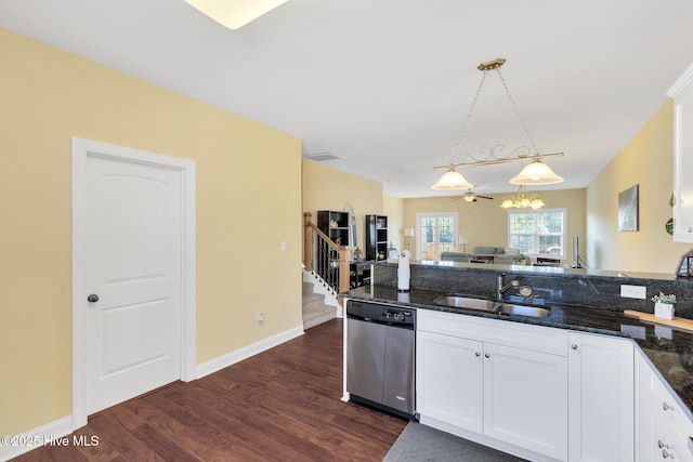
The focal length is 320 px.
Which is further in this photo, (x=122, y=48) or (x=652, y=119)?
(x=652, y=119)

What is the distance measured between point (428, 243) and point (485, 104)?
8714mm

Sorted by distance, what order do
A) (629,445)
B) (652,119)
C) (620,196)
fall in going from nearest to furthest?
(629,445) < (652,119) < (620,196)

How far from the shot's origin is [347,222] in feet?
21.5

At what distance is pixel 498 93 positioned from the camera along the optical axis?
284 centimetres

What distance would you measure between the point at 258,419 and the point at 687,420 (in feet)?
7.77

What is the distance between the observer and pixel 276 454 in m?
2.03

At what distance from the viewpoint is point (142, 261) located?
275 centimetres

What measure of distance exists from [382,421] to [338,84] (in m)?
2.68

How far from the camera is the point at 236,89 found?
277cm

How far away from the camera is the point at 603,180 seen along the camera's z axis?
6.17 metres

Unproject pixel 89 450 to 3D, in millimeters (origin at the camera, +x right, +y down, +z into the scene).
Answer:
(-1656, 1416, 2059)

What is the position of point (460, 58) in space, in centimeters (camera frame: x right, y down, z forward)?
(81, -122, 227)

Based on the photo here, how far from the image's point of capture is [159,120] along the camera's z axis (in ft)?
9.04

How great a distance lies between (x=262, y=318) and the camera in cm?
372

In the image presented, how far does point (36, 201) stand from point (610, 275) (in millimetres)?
3870

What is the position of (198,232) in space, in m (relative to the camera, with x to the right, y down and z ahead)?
(-1.42, 0.01, 3.07)

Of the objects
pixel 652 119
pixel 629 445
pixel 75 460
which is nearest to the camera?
pixel 629 445

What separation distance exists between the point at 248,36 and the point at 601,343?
2.72 meters

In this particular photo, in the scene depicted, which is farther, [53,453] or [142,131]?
[142,131]

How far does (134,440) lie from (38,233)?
1.53m

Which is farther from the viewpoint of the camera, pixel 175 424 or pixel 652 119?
pixel 652 119

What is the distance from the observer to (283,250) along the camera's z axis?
4.01 metres
